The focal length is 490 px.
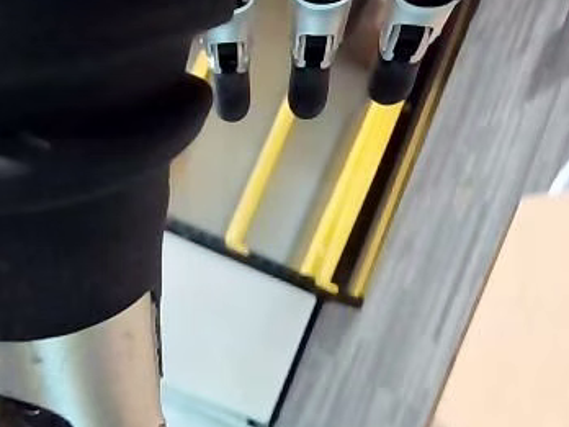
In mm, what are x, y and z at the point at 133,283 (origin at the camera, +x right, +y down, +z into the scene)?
(-25, 11, 79)

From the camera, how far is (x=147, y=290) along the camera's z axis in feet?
0.277

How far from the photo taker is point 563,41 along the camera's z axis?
142.6 cm

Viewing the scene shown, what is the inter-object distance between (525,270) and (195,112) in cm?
30.3

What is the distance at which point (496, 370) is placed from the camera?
11.92 inches

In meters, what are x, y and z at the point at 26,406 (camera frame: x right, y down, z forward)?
(-0.046, 0.034, 0.084)

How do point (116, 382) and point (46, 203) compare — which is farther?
point (116, 382)

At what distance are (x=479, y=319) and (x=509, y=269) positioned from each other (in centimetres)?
3.8

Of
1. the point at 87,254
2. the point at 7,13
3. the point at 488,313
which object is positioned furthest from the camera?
the point at 488,313

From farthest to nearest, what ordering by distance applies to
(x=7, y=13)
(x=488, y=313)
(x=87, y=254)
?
(x=488, y=313)
(x=87, y=254)
(x=7, y=13)

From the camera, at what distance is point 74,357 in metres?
0.080

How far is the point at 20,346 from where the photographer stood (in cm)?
7.5

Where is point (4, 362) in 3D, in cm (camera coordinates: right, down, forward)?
(-4.6, 2.4, 7.7)

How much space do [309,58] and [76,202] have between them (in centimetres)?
12.3

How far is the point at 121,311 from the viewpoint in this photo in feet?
0.265

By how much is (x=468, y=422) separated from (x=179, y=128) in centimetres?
30.0

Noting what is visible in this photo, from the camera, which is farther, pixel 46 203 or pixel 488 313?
pixel 488 313

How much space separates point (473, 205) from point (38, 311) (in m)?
1.556

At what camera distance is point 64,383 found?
83 mm

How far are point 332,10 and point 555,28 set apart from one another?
5.244 ft

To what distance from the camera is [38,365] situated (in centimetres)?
7.8

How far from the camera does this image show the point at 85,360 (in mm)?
82
